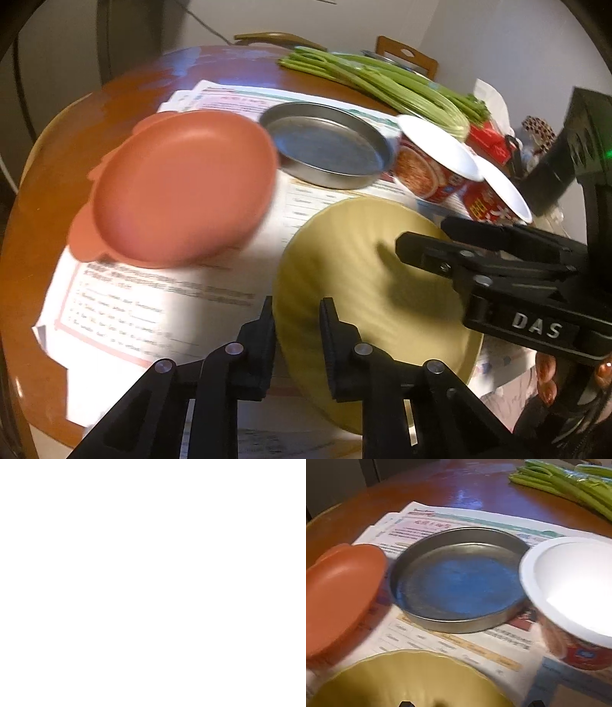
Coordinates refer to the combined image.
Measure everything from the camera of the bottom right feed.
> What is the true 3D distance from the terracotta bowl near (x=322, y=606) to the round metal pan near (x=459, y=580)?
145 mm
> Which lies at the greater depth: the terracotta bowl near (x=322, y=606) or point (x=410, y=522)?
Point (x=410, y=522)
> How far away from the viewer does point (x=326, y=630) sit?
194 mm
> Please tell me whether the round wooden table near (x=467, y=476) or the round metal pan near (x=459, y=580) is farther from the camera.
The round wooden table
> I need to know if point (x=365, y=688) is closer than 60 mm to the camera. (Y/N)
N
